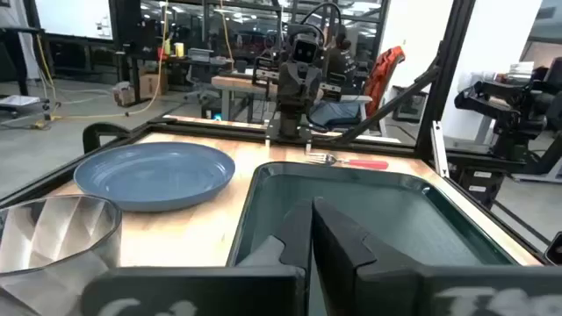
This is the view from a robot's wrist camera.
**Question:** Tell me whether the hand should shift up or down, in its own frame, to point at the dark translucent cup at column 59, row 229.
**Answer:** Down.

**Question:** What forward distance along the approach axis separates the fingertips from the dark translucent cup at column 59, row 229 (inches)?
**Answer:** 3.7 inches.

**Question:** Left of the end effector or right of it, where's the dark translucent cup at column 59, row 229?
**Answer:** Left.

